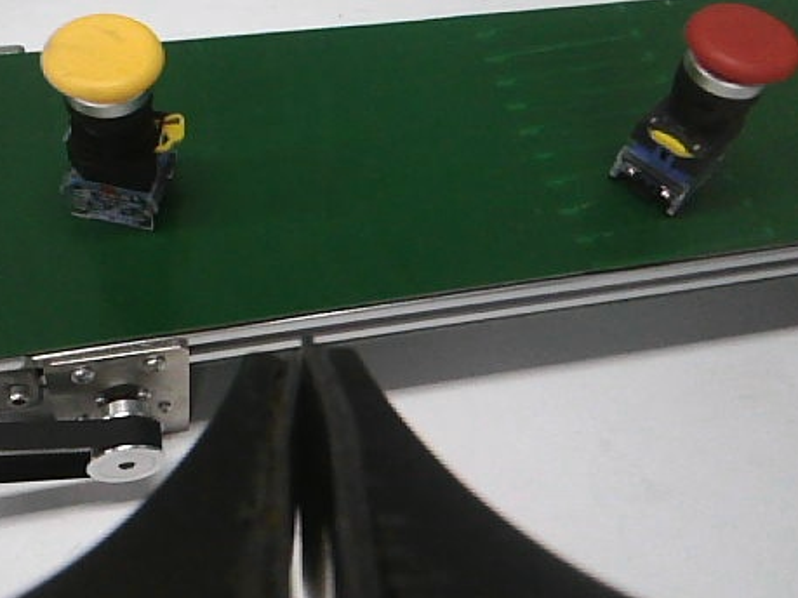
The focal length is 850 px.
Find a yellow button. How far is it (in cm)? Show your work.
Position in the image: (103, 58)
Edges: (40, 59), (164, 59)
Apparent size = 164 - 40 = 124 px
True size: about 3.8 cm
Distance from the camera = focal length * true size / apparent size = 850 * 3.8 / 124 = 26.0 cm
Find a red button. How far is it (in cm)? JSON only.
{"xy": [736, 40], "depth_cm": 30.2}
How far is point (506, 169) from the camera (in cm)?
35.9
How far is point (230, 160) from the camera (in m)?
0.351
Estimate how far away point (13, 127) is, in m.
0.353
